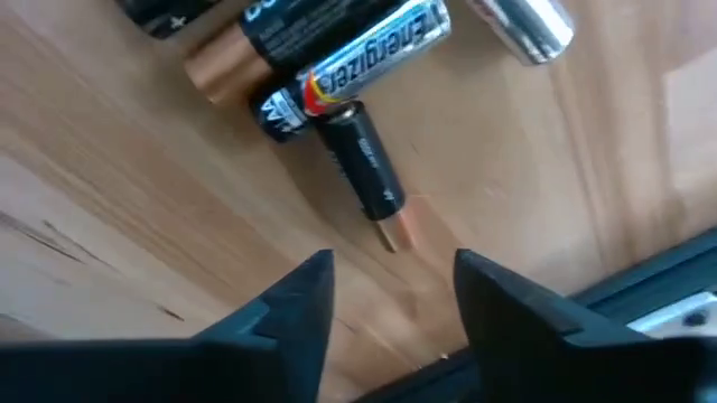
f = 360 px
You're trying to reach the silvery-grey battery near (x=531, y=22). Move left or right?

right

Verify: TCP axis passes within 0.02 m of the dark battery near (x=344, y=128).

nope

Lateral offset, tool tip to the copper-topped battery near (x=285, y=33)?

left 2.9 cm

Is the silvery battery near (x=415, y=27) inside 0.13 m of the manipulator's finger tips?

yep

